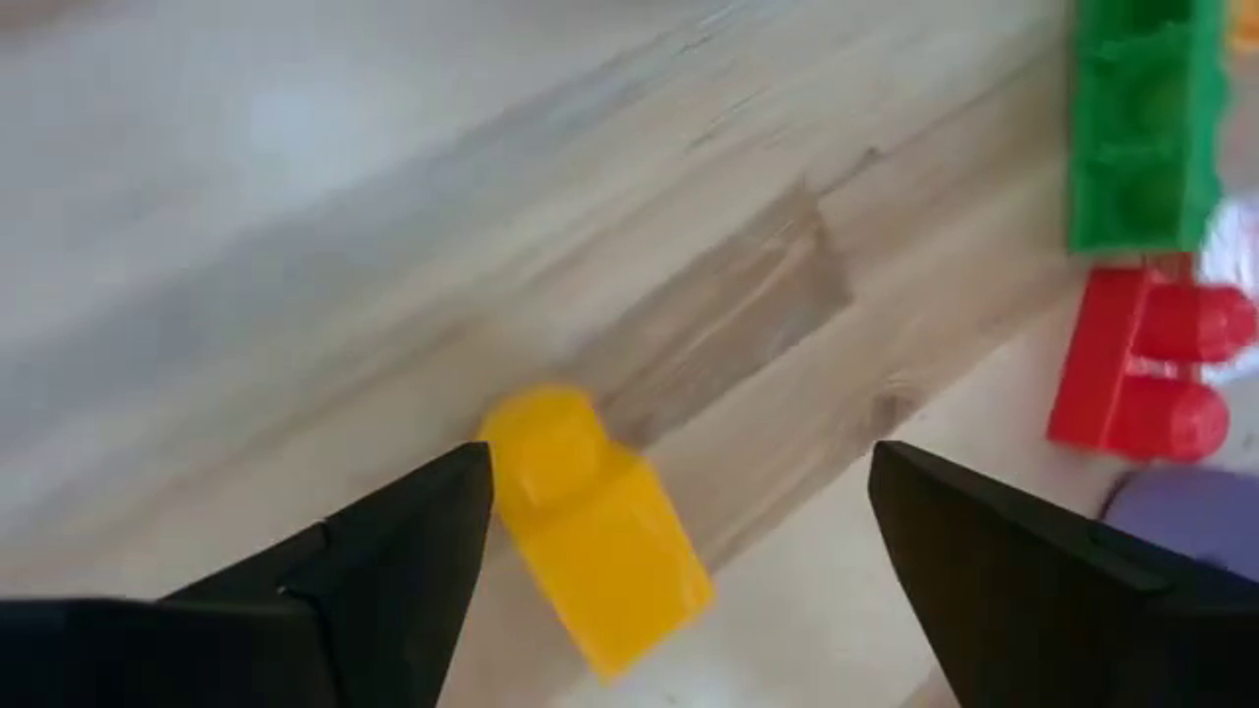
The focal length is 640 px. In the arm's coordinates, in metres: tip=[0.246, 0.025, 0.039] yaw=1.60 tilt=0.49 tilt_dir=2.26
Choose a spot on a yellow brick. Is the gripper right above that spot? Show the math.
Yellow brick: at (591, 524)
Where the gripper would land: (627, 441)
Offset right in the picture ≈ -0.009 m
Offset up in the picture ≈ -0.016 m
Picture right, in the arm's axes = (cos(yaw), sin(yaw)) = (cos(1.60), sin(1.60)) = (-0.029, 1.000)
Picture up, in the arm's axes = (-sin(yaw), cos(yaw)) = (-1.000, -0.029)
Move = offset right * picture right + offset up * picture up = -0.009 * (-0.029, 1.000) + (-0.016) * (-1.000, -0.029) = (0.016, -0.009) m
Goal = tip + move = (0.246, 0.025) + (0.016, -0.009) = (0.262, 0.016) m
Length of the move = sqrt(0.016^2 + (-0.009)^2) = 0.018 m
Lined up (within 0.02 m)? 0.018 < 0.02, so yes
